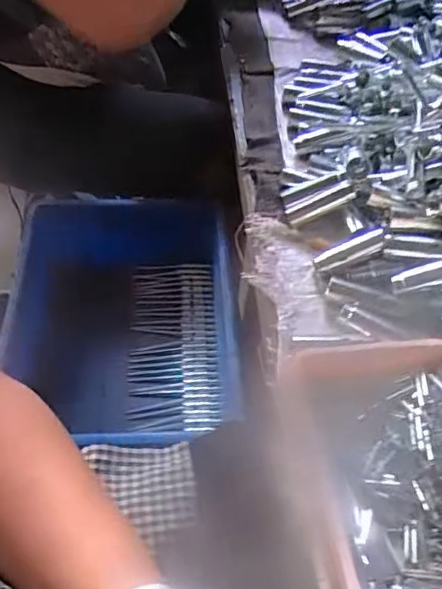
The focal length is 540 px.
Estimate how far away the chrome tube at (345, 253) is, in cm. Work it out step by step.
Endpoints: (315, 268), (385, 233)
Real size ~ 7.4 cm
Apparent size = sqrt((385 - 315)**2 + (268 - 233)**2) = 78 px
Distance = focal length * real size / apparent size = 540 * 7.4 / 78 = 51.2 cm
